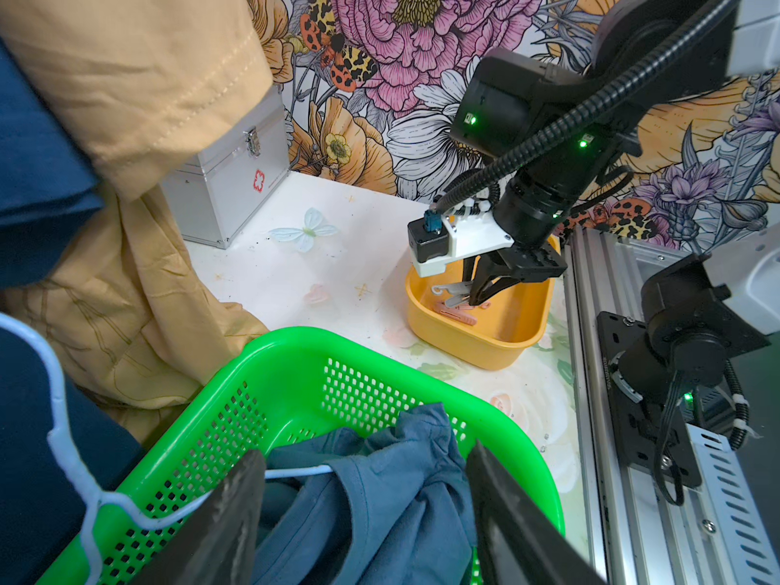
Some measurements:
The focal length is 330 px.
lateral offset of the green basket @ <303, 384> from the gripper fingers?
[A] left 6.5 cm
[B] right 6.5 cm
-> A
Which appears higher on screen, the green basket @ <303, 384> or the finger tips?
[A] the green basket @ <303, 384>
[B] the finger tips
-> A
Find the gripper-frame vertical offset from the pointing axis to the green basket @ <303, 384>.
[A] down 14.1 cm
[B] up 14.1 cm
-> A
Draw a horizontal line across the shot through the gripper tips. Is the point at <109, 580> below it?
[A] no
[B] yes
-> B
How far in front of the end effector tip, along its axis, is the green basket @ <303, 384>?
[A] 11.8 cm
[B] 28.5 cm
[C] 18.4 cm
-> C
